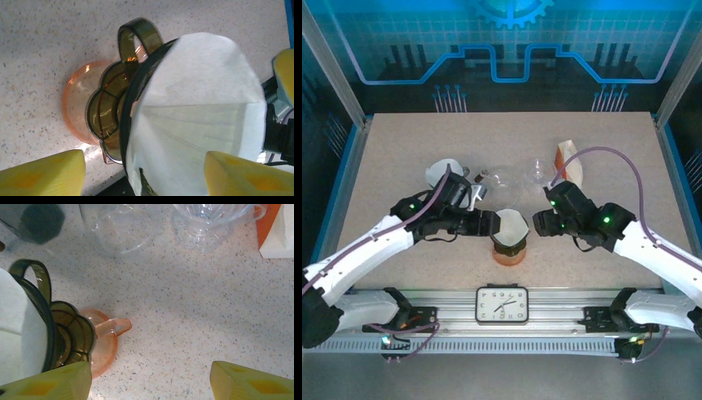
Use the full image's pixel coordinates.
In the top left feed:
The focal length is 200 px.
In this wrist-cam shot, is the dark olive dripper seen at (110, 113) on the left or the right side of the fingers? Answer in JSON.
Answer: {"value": "left"}
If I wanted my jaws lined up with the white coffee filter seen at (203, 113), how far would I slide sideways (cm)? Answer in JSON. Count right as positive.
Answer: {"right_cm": 4.5}
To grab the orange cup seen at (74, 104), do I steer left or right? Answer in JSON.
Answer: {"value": "left"}
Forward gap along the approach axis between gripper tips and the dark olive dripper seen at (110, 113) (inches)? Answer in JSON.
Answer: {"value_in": 2.9}
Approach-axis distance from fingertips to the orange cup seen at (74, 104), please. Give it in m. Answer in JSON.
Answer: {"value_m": 0.136}
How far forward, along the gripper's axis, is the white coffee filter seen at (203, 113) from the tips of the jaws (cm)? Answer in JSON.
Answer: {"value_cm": 5.9}
